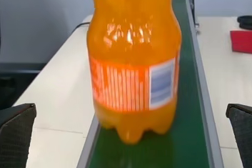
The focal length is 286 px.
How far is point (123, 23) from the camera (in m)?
0.169
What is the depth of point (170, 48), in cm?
17.3
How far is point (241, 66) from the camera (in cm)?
41.9
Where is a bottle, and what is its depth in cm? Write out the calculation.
Position in the image: (134, 59)
Edge pixels: (89, 30), (180, 30)
Apparent span = 180 − 89 = 91 px
Actual span ≈ 5.8 cm
Depth = focal length × actual span / apparent span = 286 × 5.8 / 91 = 18.2 cm
